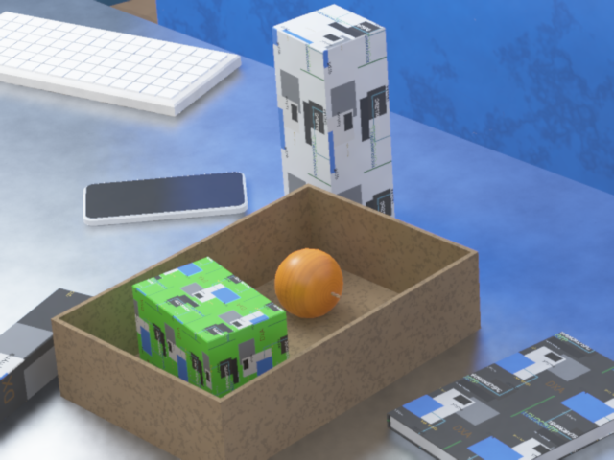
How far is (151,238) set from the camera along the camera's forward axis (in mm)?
2350

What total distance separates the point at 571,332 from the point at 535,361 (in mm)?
77

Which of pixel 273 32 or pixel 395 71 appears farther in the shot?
pixel 395 71

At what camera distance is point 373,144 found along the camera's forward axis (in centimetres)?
228.7

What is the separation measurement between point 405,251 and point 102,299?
0.888ft

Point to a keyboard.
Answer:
(107, 64)

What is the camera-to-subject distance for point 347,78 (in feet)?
7.34

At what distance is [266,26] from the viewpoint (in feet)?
9.57

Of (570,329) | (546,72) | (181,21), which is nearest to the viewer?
(570,329)

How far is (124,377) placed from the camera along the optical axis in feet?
6.69

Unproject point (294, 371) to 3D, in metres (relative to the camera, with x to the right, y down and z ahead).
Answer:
(-0.010, 0.111, 2.009)

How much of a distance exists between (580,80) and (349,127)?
409 mm

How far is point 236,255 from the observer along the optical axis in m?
2.22

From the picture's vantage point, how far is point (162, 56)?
266.0 centimetres

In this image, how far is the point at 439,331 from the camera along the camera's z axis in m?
2.13

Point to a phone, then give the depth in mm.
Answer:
(164, 198), 2399 mm

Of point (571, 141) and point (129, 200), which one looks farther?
point (571, 141)

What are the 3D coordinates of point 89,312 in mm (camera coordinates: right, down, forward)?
(-179, 68, 2108)

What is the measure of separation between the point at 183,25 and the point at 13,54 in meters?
0.38
